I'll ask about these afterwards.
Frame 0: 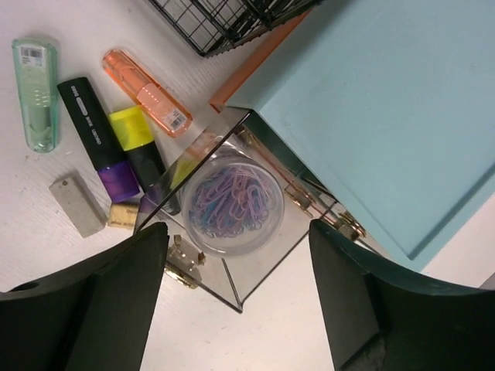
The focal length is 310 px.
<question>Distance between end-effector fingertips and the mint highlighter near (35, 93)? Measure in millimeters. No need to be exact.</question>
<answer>202</answer>
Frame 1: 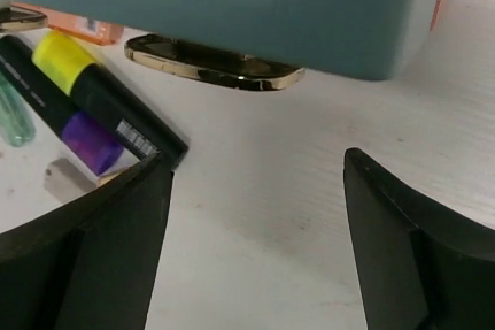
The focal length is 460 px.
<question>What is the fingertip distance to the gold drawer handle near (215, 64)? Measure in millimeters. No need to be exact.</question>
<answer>61</answer>
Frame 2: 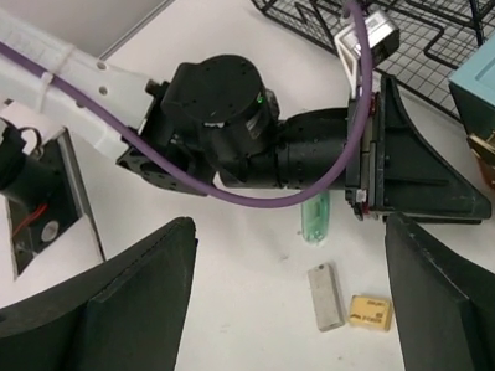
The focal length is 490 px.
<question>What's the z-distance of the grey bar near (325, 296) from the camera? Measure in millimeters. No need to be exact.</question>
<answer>416</answer>
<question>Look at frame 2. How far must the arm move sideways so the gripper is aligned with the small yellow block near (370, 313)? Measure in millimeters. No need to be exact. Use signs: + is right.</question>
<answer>55</answer>
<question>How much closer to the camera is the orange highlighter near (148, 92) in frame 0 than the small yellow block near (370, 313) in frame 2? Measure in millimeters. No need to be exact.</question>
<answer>135</answer>
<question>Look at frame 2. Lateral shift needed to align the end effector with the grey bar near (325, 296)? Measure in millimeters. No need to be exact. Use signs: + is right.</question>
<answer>21</answer>
